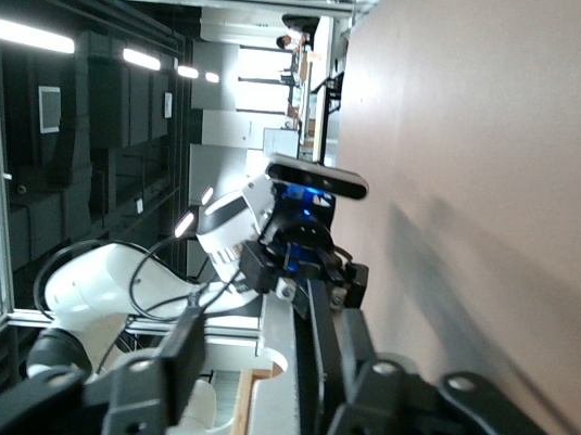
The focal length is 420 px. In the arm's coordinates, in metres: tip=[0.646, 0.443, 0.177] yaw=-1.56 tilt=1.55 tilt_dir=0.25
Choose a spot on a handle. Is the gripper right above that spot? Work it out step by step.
Handle: at (323, 338)
Spot straight below the gripper: (274, 329)
Gap right in the image ≈ -0.021 m (measured in the arm's xy plane; from this camera angle, the point appears right of the landing spot)
Gap up in the image ≈ 0.019 m (measured in the arm's xy plane; from this camera angle, the point appears below the landing spot)
Image right, in the arm's axes = (cos(yaw), sin(yaw)) = (cos(-1.56), sin(-1.56)) = (0.011, -1.000)
Image up, in the arm's axes = (-sin(yaw), cos(yaw)) = (1.000, 0.011)
Move = gap right · image right + gap up · image up = -0.021 · (0.011, -1.000) + 0.019 · (1.000, 0.011) = (0.019, 0.021) m
Goal = tip + move = (0.646, 0.443) + (0.019, 0.021) = (0.665, 0.464) m
Distance to move = √(0.019² + 0.021²) = 0.028 m
Lined up (within 0.02 m)? 0.028 ≥ 0.02, so no
